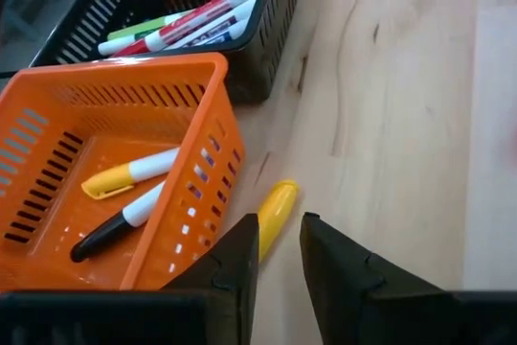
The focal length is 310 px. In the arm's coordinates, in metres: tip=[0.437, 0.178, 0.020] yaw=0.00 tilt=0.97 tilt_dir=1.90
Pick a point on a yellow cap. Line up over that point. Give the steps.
Yellow cap: at (275, 210)
Going straight down, the gripper lands at: (304, 250)
Gap right in the picture ≈ -0.009 m
Gap up in the picture ≈ 0.016 m
Picture right, in the arm's axes = (cos(yaw), sin(yaw)) = (cos(0.00), sin(0.00)) = (1.000, 0.000)
Picture up, in the arm's axes = (-sin(yaw), cos(yaw)) = (0.000, 1.000)
Move = gap right × picture right + gap up × picture up = -0.009 × (1.000, 0.000) + 0.016 × (0.000, 1.000) = (-0.009, 0.016) m
Goal = tip + move = (0.437, 0.178) + (-0.009, 0.016) = (0.428, 0.194) m
Distance to move = √((-0.009)² + 0.016²) = 0.018 m
Already lined up (within 0.02 m)? 0.018 < 0.02, so yes
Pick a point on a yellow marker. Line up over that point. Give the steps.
Yellow marker: at (115, 180)
Going straight down, the gripper lands at: (304, 250)
Gap right in the picture ≈ -0.100 m
Gap up in the picture ≈ 0.047 m
Picture right, in the arm's axes = (cos(yaw), sin(yaw)) = (cos(0.00), sin(0.00)) = (1.000, 0.000)
Picture up, in the arm's axes = (-sin(yaw), cos(yaw)) = (0.000, 1.000)
Move = gap right × picture right + gap up × picture up = -0.100 × (1.000, 0.000) + 0.047 × (0.000, 1.000) = (-0.100, 0.047) m
Goal = tip + move = (0.437, 0.178) + (-0.100, 0.047) = (0.337, 0.225) m
Distance to move = √((-0.100)² + 0.047²) = 0.110 m
Already lined up (within 0.02 m)? 0.110 ≥ 0.02, so no
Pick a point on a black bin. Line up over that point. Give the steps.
Black bin: at (96, 17)
Going straight down, the gripper lands at: (304, 250)
Gap right in the picture ≈ -0.122 m
Gap up in the picture ≈ 0.170 m
Picture right, in the arm's axes = (cos(yaw), sin(yaw)) = (cos(0.00), sin(0.00)) = (1.000, 0.000)
Picture up, in the arm's axes = (-sin(yaw), cos(yaw)) = (0.000, 1.000)
Move = gap right × picture right + gap up × picture up = -0.122 × (1.000, 0.000) + 0.170 × (0.000, 1.000) = (-0.122, 0.170) m
Goal = tip + move = (0.437, 0.178) + (-0.122, 0.170) = (0.315, 0.348) m
Distance to move = √((-0.122)² + 0.170²) = 0.209 m
Already lined up (within 0.02 m)? 0.209 ≥ 0.02, so no
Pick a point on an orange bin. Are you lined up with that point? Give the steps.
Orange bin: at (81, 118)
Going straight down, the gripper lands at: (304, 250)
Gap right in the picture ≈ -0.132 m
Gap up in the picture ≈ 0.096 m
Picture right, in the arm's axes = (cos(yaw), sin(yaw)) = (cos(0.00), sin(0.00)) = (1.000, 0.000)
Picture up, in the arm's axes = (-sin(yaw), cos(yaw)) = (0.000, 1.000)
Move = gap right × picture right + gap up × picture up = -0.132 × (1.000, 0.000) + 0.096 × (0.000, 1.000) = (-0.132, 0.096) m
Goal = tip + move = (0.437, 0.178) + (-0.132, 0.096) = (0.305, 0.274) m
Distance to move = √((-0.132)² + 0.096²) = 0.163 m
Lined up (within 0.02 m)? 0.163 ≥ 0.02, so no
